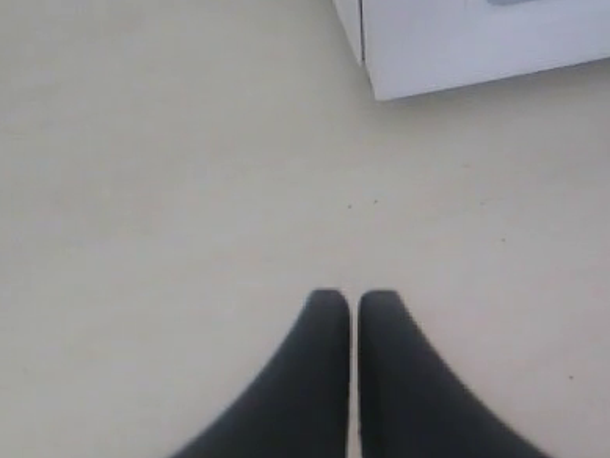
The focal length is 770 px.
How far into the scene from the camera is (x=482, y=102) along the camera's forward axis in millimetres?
404

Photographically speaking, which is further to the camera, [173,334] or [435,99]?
[435,99]

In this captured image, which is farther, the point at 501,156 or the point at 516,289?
the point at 501,156

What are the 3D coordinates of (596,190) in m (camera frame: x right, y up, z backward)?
(0.144, 0.019, -0.372)

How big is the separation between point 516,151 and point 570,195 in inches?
1.38

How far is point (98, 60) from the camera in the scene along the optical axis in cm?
44.8

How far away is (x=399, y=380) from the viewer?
0.284ft

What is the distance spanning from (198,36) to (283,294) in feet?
0.558

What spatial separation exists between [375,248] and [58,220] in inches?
6.35

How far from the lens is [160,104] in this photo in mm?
428

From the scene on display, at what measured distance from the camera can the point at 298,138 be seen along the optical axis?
0.407m

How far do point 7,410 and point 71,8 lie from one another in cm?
23.8

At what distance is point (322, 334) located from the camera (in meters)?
0.099

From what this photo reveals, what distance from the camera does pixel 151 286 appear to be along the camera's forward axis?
379 mm

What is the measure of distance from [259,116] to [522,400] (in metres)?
0.198

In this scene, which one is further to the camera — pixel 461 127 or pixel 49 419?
pixel 461 127

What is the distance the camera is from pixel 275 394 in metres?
0.085

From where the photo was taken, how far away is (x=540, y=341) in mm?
343

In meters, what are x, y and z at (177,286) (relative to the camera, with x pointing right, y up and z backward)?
(-0.060, -0.027, -0.377)

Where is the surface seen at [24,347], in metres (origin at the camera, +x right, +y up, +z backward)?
(-0.129, -0.054, -0.374)
